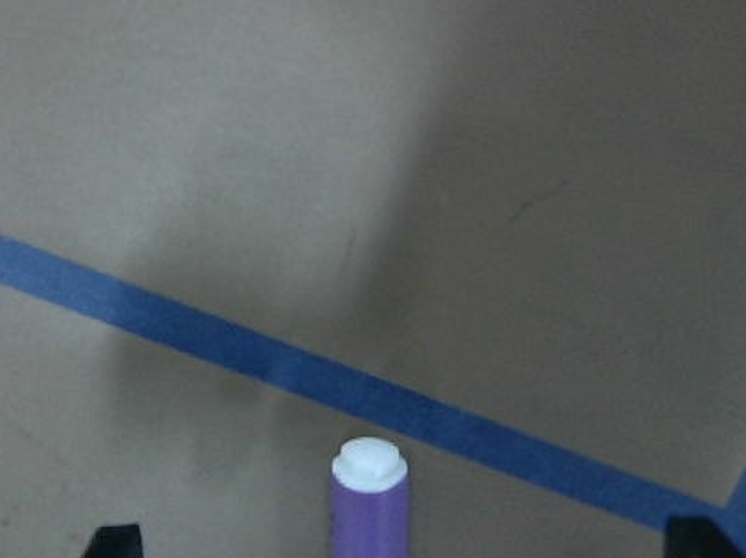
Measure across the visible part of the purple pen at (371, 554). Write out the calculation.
True size ≈ 1.6 cm
Opposite edges: (333, 554), (406, 554)
Size in the image = 406 - 333 = 73 px
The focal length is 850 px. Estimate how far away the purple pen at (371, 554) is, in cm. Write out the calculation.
Depth = focal length * true size / size in the image = 850 * 1.6 / 73 = 18.6 cm
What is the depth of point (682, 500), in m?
0.18
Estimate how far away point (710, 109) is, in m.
0.17
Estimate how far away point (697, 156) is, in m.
0.17
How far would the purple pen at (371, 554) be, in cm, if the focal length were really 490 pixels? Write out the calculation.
Depth = focal length * true size / size in the image = 490 * 1.6 / 73 = 10.7 cm
